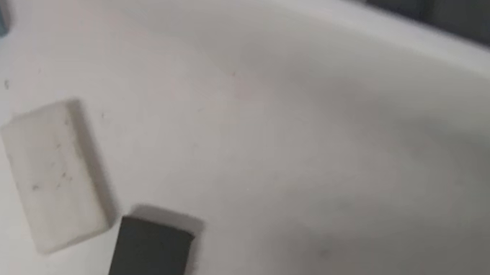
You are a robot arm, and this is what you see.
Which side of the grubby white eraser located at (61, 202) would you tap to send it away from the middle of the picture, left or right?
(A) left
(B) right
B
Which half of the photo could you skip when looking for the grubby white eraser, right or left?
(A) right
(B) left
A
